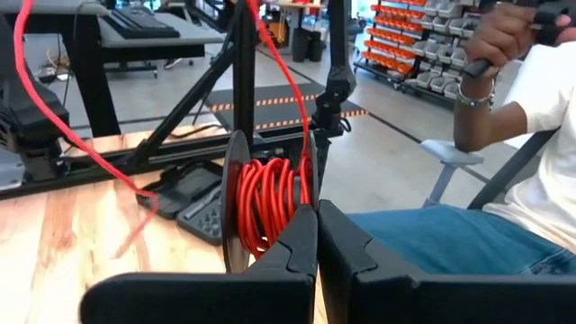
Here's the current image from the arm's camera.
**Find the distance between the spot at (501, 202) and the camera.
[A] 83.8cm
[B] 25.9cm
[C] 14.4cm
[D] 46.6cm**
A

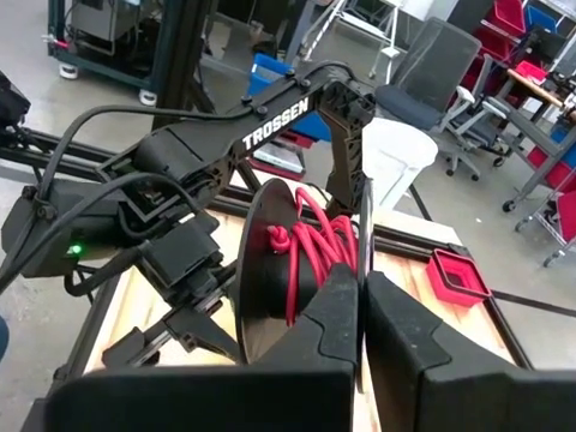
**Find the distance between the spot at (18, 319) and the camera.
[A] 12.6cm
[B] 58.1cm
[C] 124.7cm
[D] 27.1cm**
C

